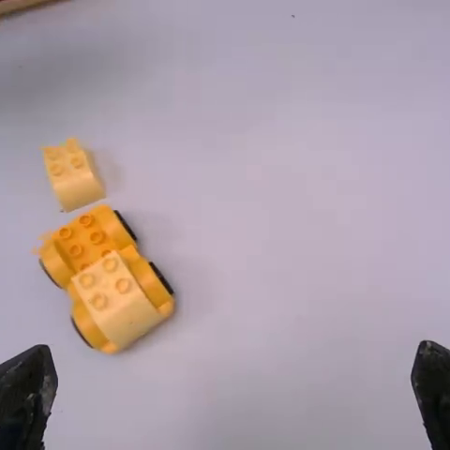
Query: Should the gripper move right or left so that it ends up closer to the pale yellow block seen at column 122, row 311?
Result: Left.
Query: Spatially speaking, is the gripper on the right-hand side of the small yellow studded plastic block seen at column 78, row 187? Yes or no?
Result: Yes.
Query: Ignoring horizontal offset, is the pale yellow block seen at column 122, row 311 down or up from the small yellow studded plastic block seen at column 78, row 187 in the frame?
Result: Down.
